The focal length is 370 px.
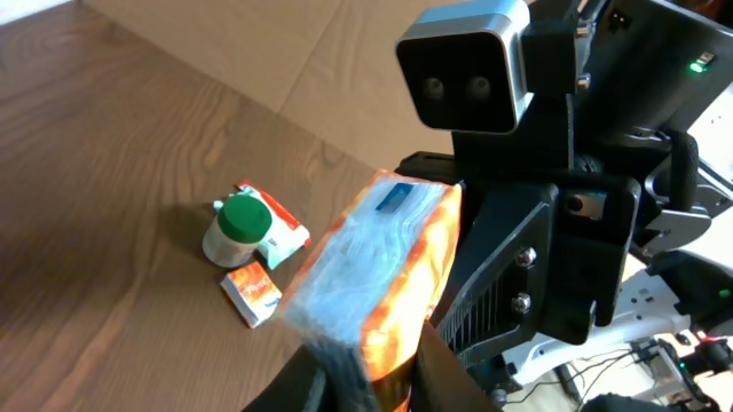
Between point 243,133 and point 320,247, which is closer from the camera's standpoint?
point 320,247

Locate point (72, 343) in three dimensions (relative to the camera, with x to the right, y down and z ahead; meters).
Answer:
(-0.286, 0.133, 0.355)

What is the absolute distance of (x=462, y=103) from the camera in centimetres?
13.8

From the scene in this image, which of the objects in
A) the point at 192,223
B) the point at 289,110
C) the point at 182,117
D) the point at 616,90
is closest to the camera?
the point at 616,90

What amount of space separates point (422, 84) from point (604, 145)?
0.363ft

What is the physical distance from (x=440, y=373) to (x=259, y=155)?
2.288ft

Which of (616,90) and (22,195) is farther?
(22,195)

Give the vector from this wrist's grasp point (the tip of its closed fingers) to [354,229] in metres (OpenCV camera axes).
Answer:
(-0.002, -0.028, -0.008)

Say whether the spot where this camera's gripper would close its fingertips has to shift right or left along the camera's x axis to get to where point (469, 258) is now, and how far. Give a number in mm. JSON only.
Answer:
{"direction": "right", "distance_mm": 34}

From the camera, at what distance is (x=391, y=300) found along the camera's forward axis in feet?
0.231

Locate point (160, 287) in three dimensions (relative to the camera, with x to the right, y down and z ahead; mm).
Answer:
(-248, 97, 440)

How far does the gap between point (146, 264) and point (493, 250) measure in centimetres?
45.2

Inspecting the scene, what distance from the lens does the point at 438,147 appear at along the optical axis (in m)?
0.896

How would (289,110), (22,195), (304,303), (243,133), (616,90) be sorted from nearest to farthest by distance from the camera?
1. (304,303)
2. (616,90)
3. (22,195)
4. (243,133)
5. (289,110)

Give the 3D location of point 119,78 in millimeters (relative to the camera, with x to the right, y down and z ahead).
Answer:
(-424, -218, 626)

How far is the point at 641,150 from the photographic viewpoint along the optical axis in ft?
0.616

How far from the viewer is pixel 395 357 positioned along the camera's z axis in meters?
0.070

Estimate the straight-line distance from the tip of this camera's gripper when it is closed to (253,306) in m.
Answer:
0.405

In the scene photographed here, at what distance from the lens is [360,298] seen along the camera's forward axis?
72mm

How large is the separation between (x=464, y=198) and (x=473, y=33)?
6.1 centimetres

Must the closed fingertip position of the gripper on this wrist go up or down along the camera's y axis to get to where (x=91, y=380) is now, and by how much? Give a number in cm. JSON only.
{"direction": "down", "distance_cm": 13.0}

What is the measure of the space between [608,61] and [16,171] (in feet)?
1.907

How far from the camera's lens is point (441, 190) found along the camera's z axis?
9.4cm

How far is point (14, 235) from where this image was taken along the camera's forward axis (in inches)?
15.15

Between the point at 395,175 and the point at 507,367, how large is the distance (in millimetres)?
421

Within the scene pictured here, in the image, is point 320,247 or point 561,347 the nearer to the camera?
point 320,247

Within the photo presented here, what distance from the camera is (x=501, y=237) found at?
12.4cm
